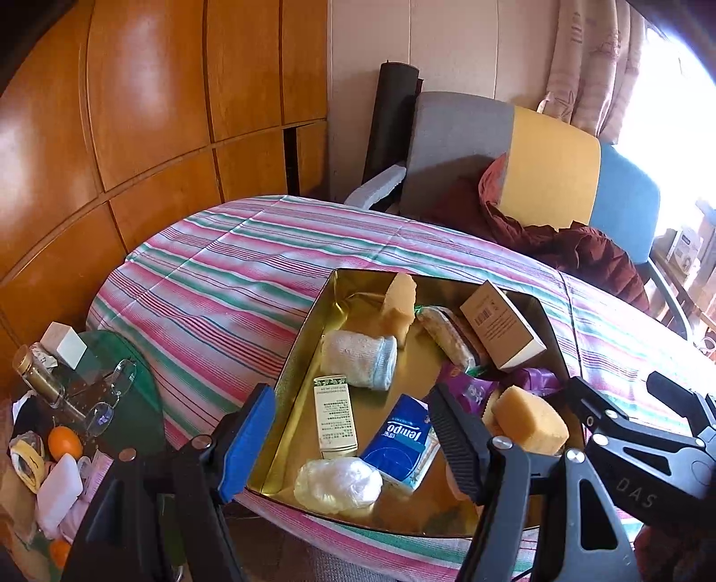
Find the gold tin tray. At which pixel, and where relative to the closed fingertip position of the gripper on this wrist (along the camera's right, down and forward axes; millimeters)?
(296, 354), offset (-52, 5, 123)

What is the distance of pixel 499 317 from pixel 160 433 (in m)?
0.393

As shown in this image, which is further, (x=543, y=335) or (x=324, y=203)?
(x=324, y=203)

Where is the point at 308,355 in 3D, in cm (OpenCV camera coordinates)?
(-4.6, 4.5, 28.5)

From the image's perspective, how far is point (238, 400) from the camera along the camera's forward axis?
0.260m

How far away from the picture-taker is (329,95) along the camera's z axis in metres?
1.084

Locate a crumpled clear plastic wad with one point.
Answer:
(338, 484)

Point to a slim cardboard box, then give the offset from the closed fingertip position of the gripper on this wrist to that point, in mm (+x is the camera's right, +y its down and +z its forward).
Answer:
(334,419), offset (-14, 53, 84)

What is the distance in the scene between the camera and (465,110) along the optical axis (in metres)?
0.757

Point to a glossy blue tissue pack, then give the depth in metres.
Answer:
(398, 443), 0.200 metres

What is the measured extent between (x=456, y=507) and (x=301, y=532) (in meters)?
0.132

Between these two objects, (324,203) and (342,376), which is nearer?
(342,376)

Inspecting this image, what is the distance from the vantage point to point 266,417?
0.321 feet

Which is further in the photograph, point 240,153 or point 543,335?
point 240,153

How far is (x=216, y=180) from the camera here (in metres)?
0.750

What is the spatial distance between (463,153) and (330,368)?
0.965 metres

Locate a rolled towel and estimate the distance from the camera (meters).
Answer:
(360, 361), 0.249 meters

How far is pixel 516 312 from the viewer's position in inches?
9.89

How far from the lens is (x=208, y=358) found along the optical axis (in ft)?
0.973

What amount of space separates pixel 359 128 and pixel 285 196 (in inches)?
32.08

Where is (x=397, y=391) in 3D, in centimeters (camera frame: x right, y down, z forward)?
(4.7, 8.1, 27.0)

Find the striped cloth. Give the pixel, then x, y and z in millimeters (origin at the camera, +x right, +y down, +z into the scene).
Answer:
(215, 278), at (-226, -57, 414)

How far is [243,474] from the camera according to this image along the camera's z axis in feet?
0.234
